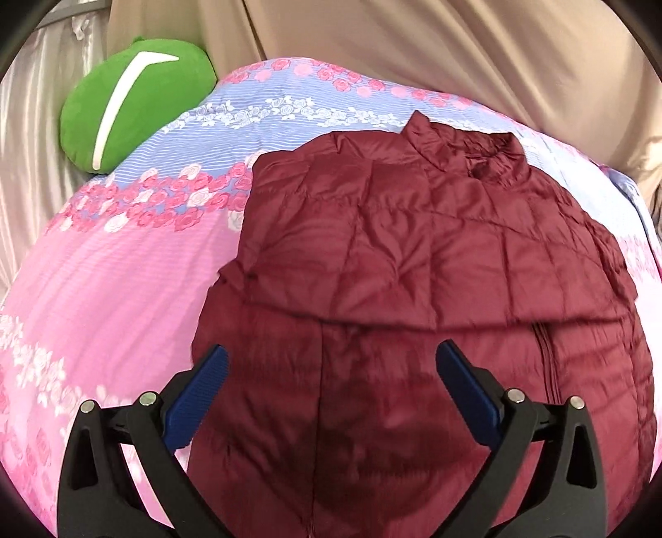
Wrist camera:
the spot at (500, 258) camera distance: 6.1 inches
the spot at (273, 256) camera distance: 6.3 inches
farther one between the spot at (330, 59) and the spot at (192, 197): the spot at (330, 59)
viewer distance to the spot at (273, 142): 12.0 inches
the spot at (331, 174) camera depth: 7.9 inches
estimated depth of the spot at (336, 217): 6.9 inches
